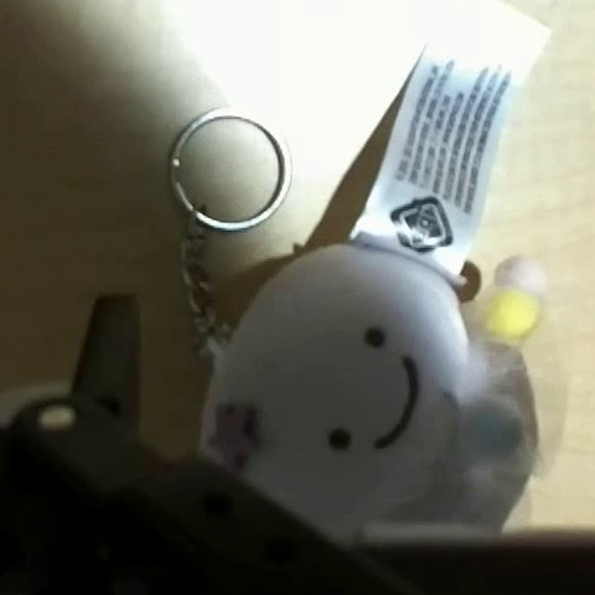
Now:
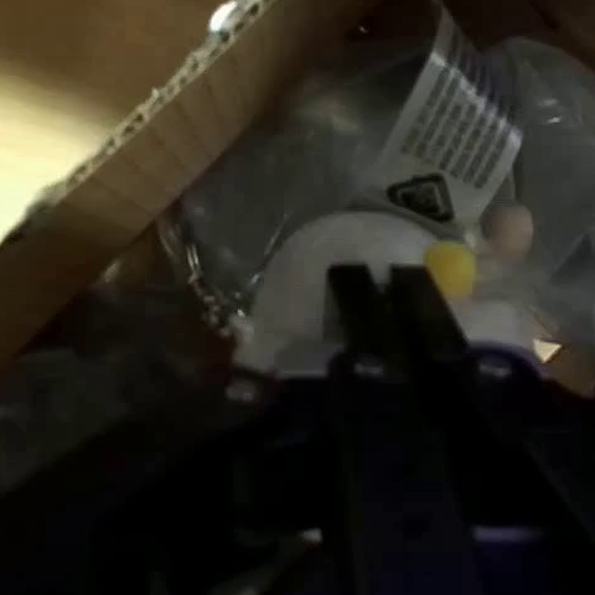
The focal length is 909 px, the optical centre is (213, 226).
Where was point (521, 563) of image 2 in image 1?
on the gripper
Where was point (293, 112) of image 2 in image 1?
out of view
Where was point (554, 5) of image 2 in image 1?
out of view
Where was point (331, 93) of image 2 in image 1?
out of view
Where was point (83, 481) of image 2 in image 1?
on the gripper
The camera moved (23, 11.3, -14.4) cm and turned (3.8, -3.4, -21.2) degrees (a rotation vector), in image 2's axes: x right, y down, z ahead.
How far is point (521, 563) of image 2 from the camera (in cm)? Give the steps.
In image 1: it moves with the camera, so can't triangulate
Depth: about 9.2 cm
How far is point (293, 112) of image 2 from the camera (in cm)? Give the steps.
In image 1: out of view, so can't triangulate
Depth: about 21.6 cm
